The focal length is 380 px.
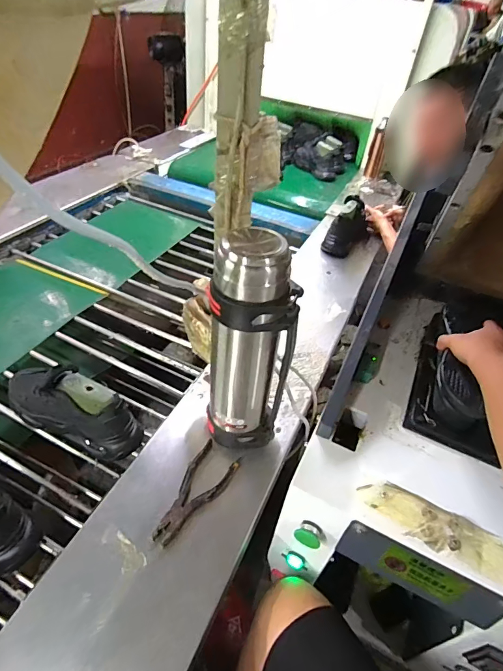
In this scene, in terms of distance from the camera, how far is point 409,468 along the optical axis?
56.2 centimetres

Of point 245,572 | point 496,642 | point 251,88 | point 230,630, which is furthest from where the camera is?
point 245,572

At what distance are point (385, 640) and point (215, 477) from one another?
456mm

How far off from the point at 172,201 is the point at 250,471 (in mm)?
1240

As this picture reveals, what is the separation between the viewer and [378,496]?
0.522 meters

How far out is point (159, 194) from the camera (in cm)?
157.5

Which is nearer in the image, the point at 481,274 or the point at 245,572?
the point at 481,274

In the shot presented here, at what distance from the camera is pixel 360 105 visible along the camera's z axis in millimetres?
1794

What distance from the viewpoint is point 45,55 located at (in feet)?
0.671

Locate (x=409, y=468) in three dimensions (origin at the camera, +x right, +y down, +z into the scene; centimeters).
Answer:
(23.3, 19.6, 56.1)

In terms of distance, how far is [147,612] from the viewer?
0.527 metres

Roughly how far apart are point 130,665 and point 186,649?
71 millimetres

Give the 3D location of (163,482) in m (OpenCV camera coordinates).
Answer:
(-0.152, 0.253, 0.656)

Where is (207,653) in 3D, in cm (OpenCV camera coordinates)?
(-9.6, 69.3, 83.1)

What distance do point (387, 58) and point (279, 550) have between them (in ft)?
6.351

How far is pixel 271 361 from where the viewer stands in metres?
0.602

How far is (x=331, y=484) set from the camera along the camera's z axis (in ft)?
1.733

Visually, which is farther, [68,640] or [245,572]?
[245,572]

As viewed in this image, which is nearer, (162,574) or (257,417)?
(162,574)

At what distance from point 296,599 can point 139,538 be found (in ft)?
0.839

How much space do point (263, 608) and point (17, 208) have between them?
132.7 cm

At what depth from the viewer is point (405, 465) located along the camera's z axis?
22.19 inches

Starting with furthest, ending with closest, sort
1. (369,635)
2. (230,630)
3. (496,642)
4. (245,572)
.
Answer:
(245,572) → (230,630) → (369,635) → (496,642)
